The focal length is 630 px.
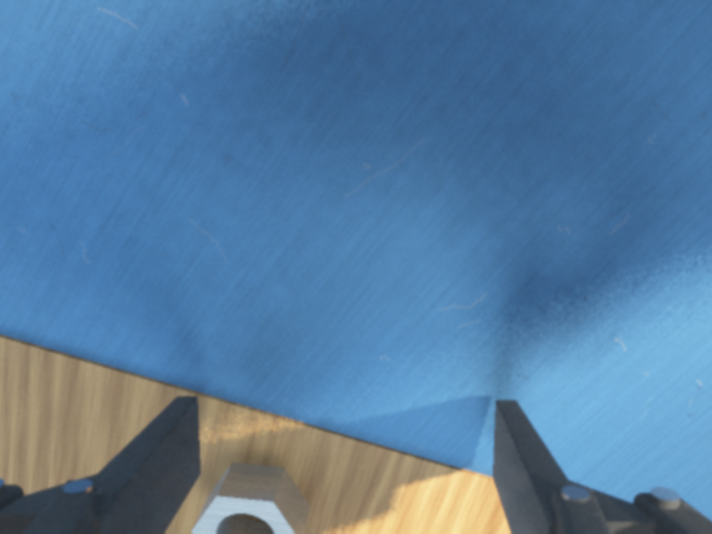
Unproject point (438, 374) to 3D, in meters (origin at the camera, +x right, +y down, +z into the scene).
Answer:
(0.021, 0.028, 0.161)

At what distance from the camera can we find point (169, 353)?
16.8cm

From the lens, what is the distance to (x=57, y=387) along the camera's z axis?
0.575ft

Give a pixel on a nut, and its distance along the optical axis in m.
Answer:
(254, 497), 0.165 m

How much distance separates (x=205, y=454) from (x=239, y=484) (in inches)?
0.59

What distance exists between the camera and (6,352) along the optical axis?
17.3cm

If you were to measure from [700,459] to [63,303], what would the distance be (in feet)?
0.560

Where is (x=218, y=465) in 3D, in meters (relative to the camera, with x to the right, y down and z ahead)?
(-0.038, 0.055, 0.179)

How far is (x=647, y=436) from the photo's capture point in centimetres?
16.0

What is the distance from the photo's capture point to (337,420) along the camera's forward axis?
0.558 feet

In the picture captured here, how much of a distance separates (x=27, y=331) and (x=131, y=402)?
33mm

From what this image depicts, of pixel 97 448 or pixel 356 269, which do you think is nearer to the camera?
pixel 356 269

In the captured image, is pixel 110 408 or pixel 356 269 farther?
pixel 110 408

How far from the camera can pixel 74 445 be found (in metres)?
0.182

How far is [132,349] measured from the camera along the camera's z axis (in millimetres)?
169

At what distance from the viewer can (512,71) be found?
132 millimetres
